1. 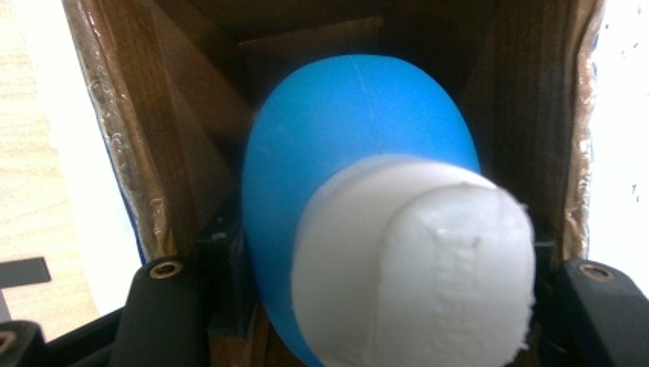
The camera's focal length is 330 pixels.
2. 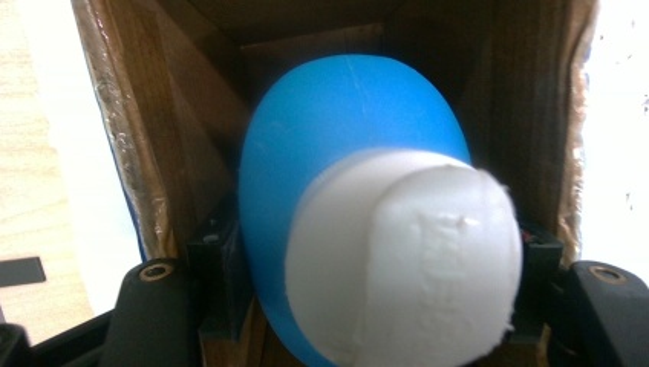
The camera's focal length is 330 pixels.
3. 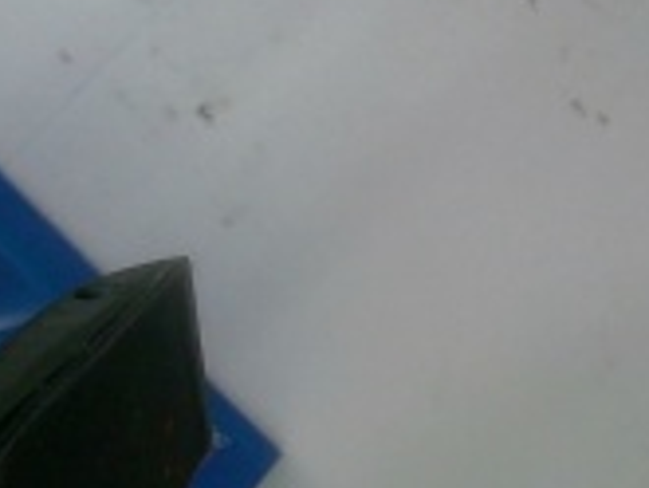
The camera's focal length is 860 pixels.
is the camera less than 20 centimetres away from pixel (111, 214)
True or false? False
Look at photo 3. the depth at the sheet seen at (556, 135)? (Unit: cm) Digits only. 33.4
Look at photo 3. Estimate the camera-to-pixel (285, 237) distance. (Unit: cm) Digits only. 36.7
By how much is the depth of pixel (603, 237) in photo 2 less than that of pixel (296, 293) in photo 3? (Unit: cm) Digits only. 10.4
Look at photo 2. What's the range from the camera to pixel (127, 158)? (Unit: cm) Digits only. 6.7
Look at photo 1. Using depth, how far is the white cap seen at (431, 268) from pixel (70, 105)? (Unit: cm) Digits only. 25.6
